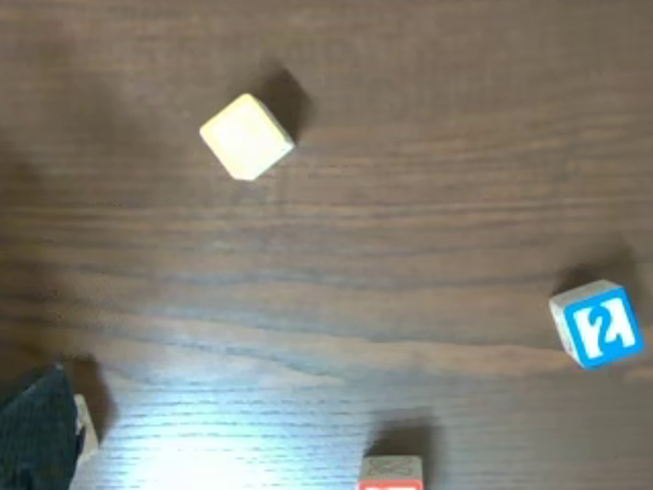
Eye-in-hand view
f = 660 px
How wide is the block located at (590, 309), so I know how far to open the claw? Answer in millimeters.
33 mm.
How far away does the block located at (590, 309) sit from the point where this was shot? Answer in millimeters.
298 mm.
